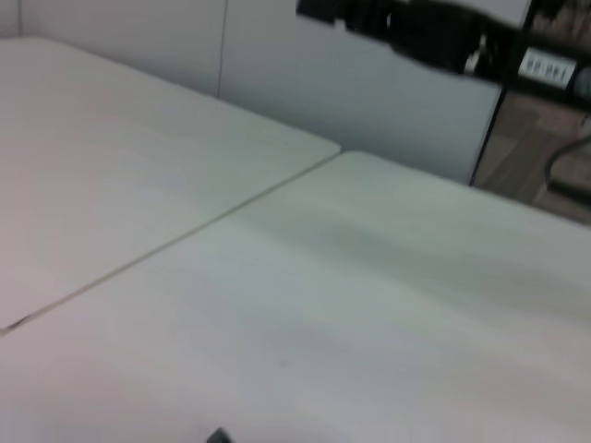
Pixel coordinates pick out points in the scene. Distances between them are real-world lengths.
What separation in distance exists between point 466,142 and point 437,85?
78 mm

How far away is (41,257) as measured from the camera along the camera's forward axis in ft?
1.36

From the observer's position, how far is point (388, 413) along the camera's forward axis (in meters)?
0.34

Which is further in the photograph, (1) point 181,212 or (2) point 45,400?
(1) point 181,212

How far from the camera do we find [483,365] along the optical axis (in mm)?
385

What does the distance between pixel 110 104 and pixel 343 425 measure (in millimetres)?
532

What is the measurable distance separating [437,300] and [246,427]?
0.660ft

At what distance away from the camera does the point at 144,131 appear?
650 mm

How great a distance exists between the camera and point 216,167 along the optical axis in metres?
0.60

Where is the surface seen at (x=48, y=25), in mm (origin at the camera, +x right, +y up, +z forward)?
(-384, 318, 907)

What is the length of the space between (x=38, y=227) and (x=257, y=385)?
0.23 m

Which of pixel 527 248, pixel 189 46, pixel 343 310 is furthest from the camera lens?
pixel 189 46

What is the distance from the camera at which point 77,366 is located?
330 millimetres

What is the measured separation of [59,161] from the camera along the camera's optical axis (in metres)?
0.55

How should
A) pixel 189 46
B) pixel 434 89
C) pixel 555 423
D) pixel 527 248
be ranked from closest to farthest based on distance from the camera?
pixel 555 423 → pixel 527 248 → pixel 434 89 → pixel 189 46

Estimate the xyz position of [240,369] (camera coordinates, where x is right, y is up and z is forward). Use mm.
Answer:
(-30, -90, 347)

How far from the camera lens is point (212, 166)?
0.60 m

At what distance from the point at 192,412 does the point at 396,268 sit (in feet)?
0.75

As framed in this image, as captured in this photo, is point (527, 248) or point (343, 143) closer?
point (527, 248)

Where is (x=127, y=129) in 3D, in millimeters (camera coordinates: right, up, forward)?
(-185, 109, 648)

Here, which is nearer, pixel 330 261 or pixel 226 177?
pixel 330 261

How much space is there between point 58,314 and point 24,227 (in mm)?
113

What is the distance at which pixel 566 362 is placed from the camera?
15.85 inches
